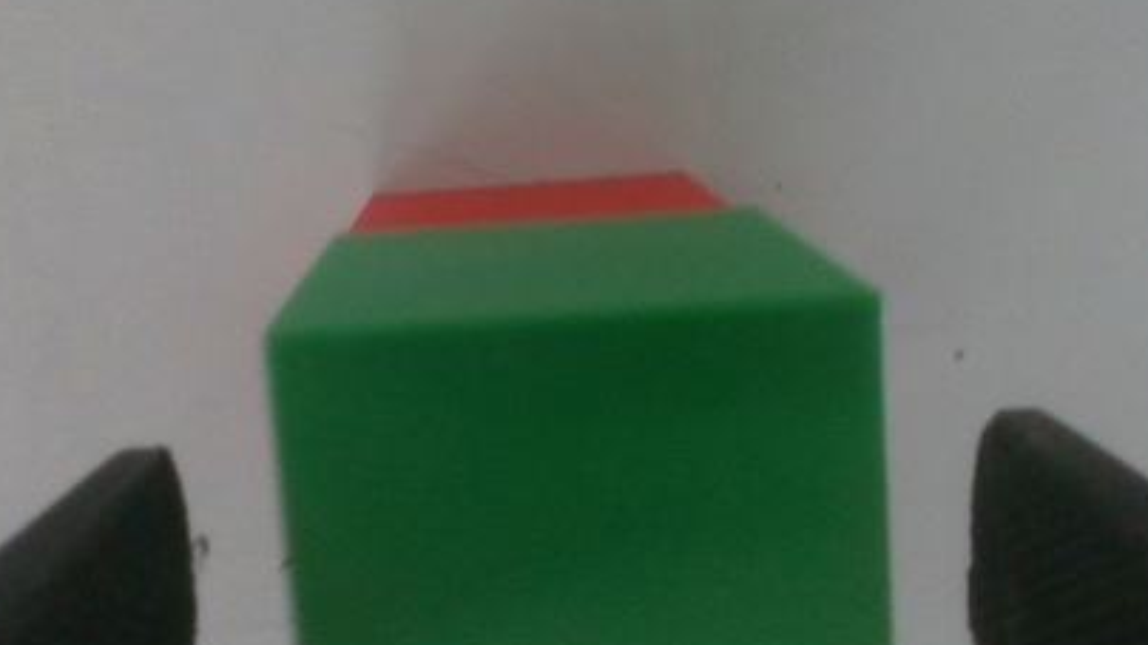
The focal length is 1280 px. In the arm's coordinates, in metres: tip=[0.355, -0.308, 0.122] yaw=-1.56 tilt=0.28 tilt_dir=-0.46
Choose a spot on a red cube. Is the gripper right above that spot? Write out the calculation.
Red cube: pixel (532, 200)
Going straight down, the gripper lands at: (595, 532)
Offset right in the image ≈ 0.002 m
Offset up in the image ≈ 0.024 m
Image right, in the arm's axes = (cos(yaw), sin(yaw)) = (cos(-1.56), sin(-1.56)) = (0.011, -1.000)
Image up, in the arm's axes = (-sin(yaw), cos(yaw)) = (1.000, 0.011)
Move = offset right × image right + offset up × image up = 0.002 × (0.011, -1.000) + 0.024 × (1.000, 0.011) = (0.024, -0.002) m
New position = tip + move = (0.355, -0.308) + (0.024, -0.002) = (0.379, -0.310) m
Distance to move = √(0.024² + (-0.002)²) = 0.024 m
Lined up (within 0.02 m)? 0.024 ≥ 0.02, so no
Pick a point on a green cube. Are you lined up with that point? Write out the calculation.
Green cube: pixel (583, 456)
Going straight down, the gripper lands at: (595, 532)
Offset right in the image ≈ -0.001 m
Offset up in the image ≈ 0.007 m
Image right, in the arm's axes = (cos(yaw), sin(yaw)) = (cos(-1.56), sin(-1.56)) = (0.011, -1.000)
Image up, in the arm's axes = (-sin(yaw), cos(yaw)) = (1.000, 0.011)
Move = offset right × image right + offset up × image up = -0.001 × (0.011, -1.000) + 0.007 × (1.000, 0.011) = (0.007, 0.001) m
New position = tip + move = (0.355, -0.308) + (0.007, 0.001) = (0.362, -0.307) m
Distance to move = √(0.007² + 0.001²) = 0.007 m
Lined up (within 0.02 m)? 0.007 < 0.02, so yes
